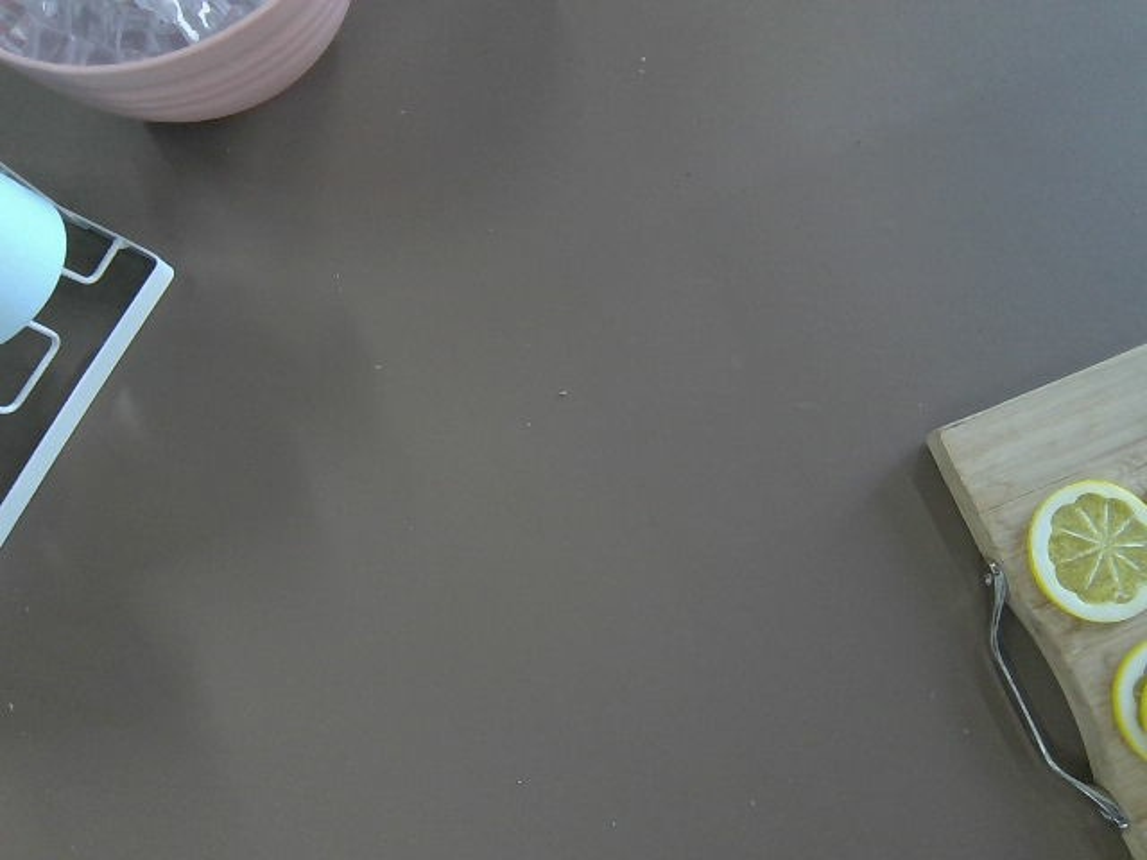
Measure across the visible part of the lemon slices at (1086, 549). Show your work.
Actual span: about 5.9 cm
Opposite edges: (1086, 481), (1086, 620)
Span in the image = 620 - 481 = 139 px
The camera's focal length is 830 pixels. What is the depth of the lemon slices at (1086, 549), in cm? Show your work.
Depth = focal length * actual span / span in the image = 830 * 5.9 / 139 = 35.2 cm
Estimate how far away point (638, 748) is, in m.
0.361
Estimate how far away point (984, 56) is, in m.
0.428
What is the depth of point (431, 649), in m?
0.373
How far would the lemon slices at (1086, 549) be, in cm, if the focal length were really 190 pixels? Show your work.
Depth = focal length * actual span / span in the image = 190 * 5.9 / 139 = 8.1 cm
